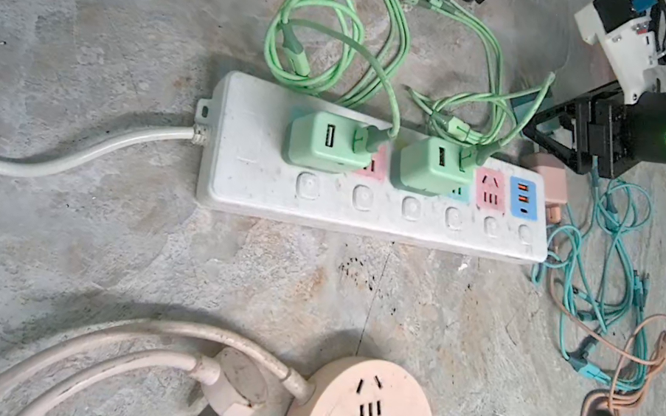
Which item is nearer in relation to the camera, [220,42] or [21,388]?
[21,388]

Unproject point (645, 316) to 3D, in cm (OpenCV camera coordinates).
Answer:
(36.2, 11.7, 54.4)

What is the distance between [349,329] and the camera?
359 mm

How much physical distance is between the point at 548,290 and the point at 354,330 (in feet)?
0.720

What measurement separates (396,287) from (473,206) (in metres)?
0.087

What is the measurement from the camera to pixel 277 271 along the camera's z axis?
0.340m

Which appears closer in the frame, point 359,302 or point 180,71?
point 180,71

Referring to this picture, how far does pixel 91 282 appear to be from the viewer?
0.290 m

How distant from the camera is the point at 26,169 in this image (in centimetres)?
27.6

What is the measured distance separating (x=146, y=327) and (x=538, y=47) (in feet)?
1.533

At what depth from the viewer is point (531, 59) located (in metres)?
0.513

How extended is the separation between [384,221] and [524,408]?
0.704 ft

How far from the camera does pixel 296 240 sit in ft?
1.146

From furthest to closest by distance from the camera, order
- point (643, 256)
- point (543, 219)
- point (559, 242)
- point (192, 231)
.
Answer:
point (643, 256)
point (559, 242)
point (543, 219)
point (192, 231)

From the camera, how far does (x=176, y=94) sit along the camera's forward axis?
12.77 inches

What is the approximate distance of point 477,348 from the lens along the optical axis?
0.414m

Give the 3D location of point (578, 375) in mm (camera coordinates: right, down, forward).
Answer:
(240, 151, 471)

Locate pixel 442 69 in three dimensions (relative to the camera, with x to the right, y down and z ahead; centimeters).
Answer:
(10.3, -12.0, 44.4)

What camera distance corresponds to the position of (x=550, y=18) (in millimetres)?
545

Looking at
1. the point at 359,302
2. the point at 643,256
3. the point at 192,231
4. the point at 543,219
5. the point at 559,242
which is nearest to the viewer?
the point at 192,231

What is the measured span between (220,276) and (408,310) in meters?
0.145

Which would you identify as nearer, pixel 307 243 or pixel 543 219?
pixel 307 243

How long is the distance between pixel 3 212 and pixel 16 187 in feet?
0.042
